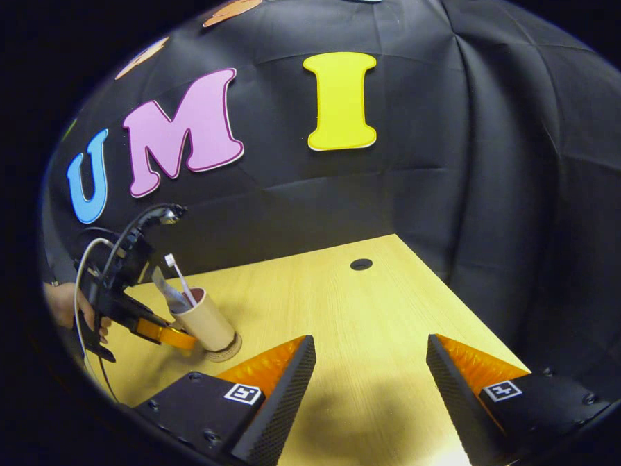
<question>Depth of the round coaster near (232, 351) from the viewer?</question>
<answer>I'd estimate 32.6 centimetres.</answer>
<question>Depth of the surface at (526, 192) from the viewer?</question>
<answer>I'd estimate 31.7 centimetres.</answer>
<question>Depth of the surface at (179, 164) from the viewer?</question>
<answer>I'd estimate 47.7 centimetres.</answer>
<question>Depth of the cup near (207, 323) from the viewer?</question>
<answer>I'd estimate 30.5 centimetres.</answer>
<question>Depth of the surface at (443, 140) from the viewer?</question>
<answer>I'd estimate 46.5 centimetres.</answer>
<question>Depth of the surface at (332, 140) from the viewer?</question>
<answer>I'd estimate 49.0 centimetres.</answer>
